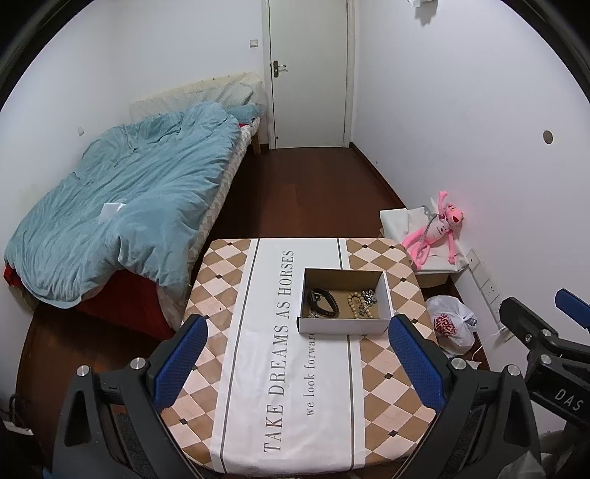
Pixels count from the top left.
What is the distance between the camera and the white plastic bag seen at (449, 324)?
The depth is 27.1 inches.
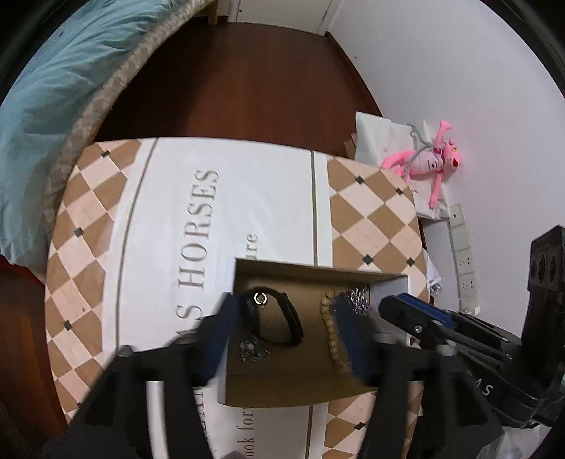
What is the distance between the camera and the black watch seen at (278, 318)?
The depth is 8.8 inches.
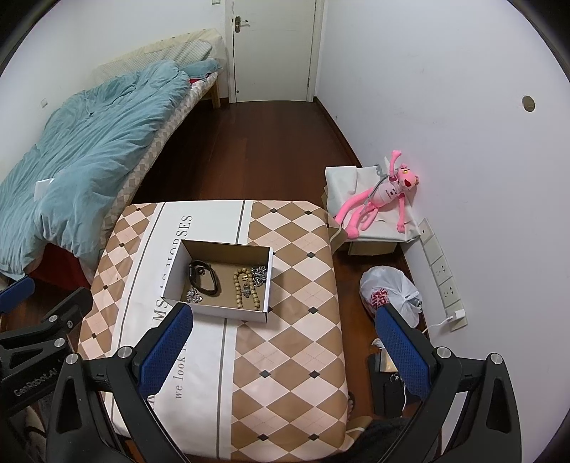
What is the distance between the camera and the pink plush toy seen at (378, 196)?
The depth is 33.8 inches.
